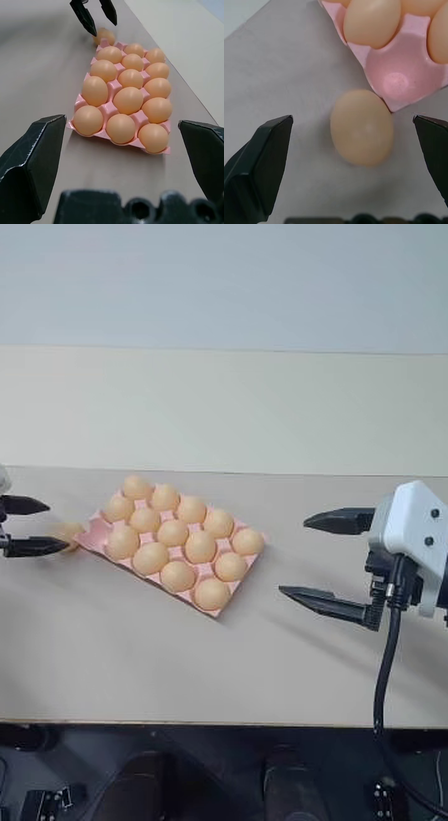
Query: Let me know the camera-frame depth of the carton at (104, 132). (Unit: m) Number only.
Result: 0.228
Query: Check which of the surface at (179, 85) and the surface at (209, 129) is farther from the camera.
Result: surface at (179, 85)
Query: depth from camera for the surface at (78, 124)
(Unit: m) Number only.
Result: 0.224
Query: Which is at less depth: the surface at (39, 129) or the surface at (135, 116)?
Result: surface at (39, 129)
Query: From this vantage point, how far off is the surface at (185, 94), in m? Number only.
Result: 0.365
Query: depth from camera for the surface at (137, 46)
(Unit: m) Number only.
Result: 0.355
